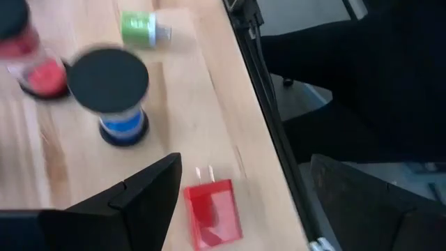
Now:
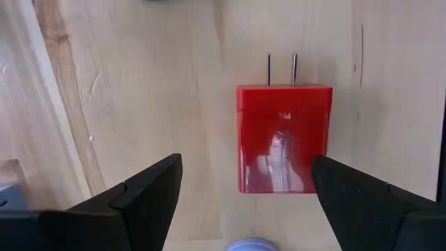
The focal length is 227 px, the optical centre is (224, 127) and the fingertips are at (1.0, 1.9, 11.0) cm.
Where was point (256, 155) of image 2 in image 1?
[202, 225]
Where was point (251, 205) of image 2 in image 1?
out of view
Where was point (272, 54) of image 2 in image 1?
[198, 167]
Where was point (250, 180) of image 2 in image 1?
[203, 242]
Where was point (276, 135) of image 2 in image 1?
[210, 209]
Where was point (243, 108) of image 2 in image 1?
[191, 198]
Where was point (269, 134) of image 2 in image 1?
[207, 210]
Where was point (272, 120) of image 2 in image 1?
[206, 201]
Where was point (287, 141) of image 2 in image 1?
[217, 212]
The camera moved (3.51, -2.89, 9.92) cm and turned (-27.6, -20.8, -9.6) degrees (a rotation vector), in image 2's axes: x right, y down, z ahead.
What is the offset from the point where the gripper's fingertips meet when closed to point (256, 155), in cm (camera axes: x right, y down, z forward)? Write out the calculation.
Match in image 1: (202, 225)
Lens distortion: small
Without the rotation = (202, 225) rotated by (27.6, 20.8, 9.6) degrees = (279, 113)
Shift in y = 113 - 155 = -42 px
Pixels from centre = 113 - 127 = -14 px
Depth = (focal length * move down - pixels from centre * move ahead) / shift = (227 * (-2.89) - (-14) * 9.92) / (-42) = (-656.03 - (-138.88)) / (-42) = -517.15 / (-42) = 12.3 cm
Right of the camera = (x - centre x) * depth / focal length = (256 - 224) * 12.3 / 227 = 1.7 cm
Down from the camera = (y - centre y) * depth / focal length = (155 - 127) * 12.3 / 227 = 1.5 cm
Offset = (right, down, depth) - fingertips = (1.7, 1.5, 12.3) - (1.0, 1.9, 11.0) = (0.7, -0.4, 1.3) cm
Is that point where the fingertips would close? maybe
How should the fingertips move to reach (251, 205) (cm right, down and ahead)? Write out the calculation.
Match in image 1: out of view, so can't triangulate
Depth by eye ~ 15.3 cm
Right of the camera = (x - centre x) * depth / focal length = (251 - 224) * 15.3 / 227 = 1.8 cm
Down from the camera = (y - centre y) * depth / focal length = (205 - 127) * 15.3 / 227 = 5.3 cm
Offset = (right, down, depth) - fingertips = (1.8, 5.3, 15.3) - (1.0, 1.9, 11.0) = (0.8, 3.4, 4.3) cm
Is that point where the fingertips would close? no
